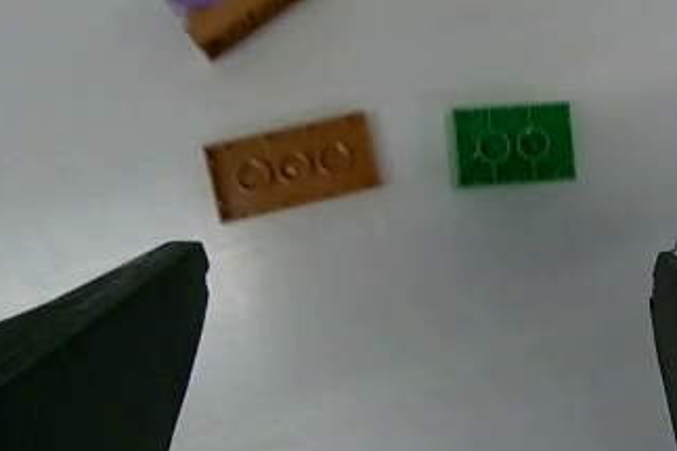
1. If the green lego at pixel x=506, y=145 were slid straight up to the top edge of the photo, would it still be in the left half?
no
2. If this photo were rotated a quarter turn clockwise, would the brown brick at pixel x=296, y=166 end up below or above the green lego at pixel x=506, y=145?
above
